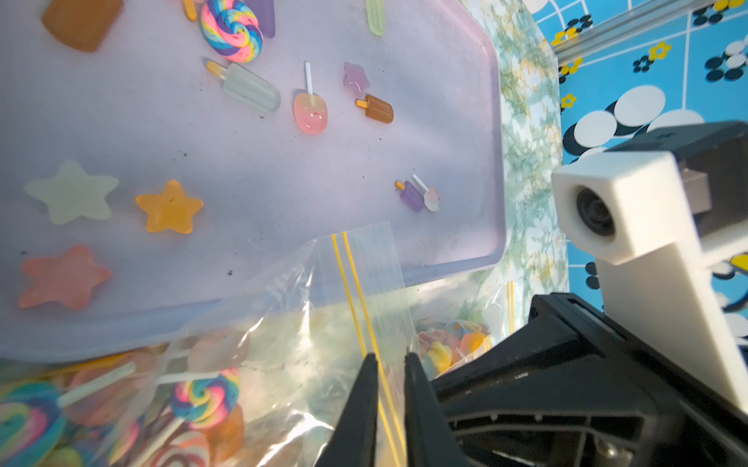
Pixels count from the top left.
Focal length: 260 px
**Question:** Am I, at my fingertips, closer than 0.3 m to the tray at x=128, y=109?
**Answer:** yes

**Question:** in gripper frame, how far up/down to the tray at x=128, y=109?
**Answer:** up by 0.077 m

